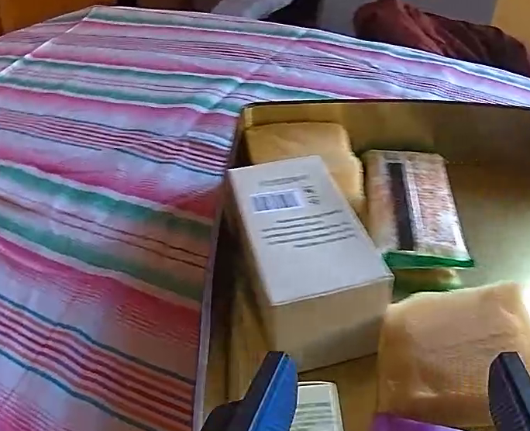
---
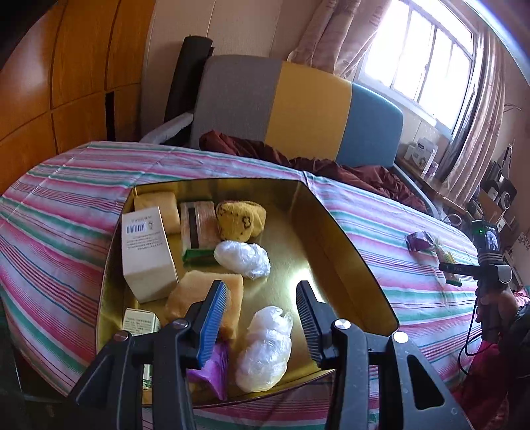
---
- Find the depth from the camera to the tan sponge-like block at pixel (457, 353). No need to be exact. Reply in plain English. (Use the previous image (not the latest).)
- Depth: 7 inches.
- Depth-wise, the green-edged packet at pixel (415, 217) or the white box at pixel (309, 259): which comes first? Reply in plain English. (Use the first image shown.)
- Should be the white box.
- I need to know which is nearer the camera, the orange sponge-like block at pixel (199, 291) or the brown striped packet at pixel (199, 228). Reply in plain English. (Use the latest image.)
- That would be the orange sponge-like block.
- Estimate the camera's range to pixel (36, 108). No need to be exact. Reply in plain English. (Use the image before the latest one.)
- I'd estimate 17 inches.
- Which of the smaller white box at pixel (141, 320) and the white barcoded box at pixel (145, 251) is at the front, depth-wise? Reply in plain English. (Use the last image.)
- Looks like the smaller white box.
